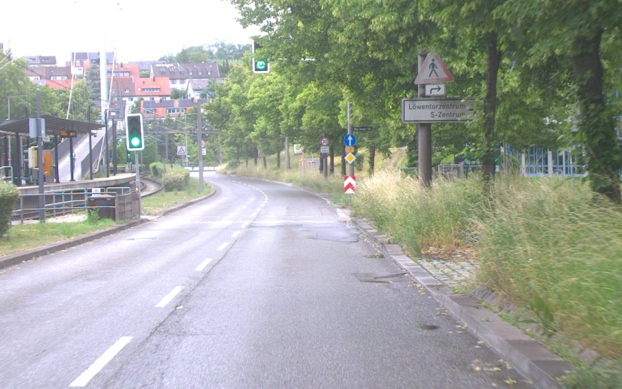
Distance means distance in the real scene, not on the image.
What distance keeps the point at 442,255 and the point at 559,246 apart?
11.8 metres

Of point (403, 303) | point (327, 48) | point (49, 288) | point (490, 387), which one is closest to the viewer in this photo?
point (490, 387)

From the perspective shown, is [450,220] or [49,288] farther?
[450,220]

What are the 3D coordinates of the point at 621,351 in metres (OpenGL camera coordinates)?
(2.20, -1.10, -9.69)

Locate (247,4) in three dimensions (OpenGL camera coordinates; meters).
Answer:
(-1.69, 5.05, -36.60)

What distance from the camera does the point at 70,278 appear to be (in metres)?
20.3

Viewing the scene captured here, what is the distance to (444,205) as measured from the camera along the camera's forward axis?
25413 mm

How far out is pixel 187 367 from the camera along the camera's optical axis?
10952 millimetres

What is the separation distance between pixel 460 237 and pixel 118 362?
13714 mm

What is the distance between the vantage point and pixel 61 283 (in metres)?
19.4

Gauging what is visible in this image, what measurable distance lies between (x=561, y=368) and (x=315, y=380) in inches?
71.8

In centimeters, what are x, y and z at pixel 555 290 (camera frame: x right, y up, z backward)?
(206, -81, -1154)

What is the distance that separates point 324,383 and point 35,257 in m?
14.9

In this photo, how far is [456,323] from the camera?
1432 cm

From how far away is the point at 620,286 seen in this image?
9418mm

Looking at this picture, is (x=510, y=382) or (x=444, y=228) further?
(x=444, y=228)

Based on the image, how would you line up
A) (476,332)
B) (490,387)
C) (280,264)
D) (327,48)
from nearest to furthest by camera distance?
(490,387) < (476,332) < (280,264) < (327,48)

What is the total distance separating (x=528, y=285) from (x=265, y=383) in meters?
3.73

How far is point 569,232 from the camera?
39.8 ft

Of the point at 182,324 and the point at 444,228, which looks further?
the point at 444,228

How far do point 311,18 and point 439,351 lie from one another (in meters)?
24.4

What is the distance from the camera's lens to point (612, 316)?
31.8 feet

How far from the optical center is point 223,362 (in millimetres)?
11230
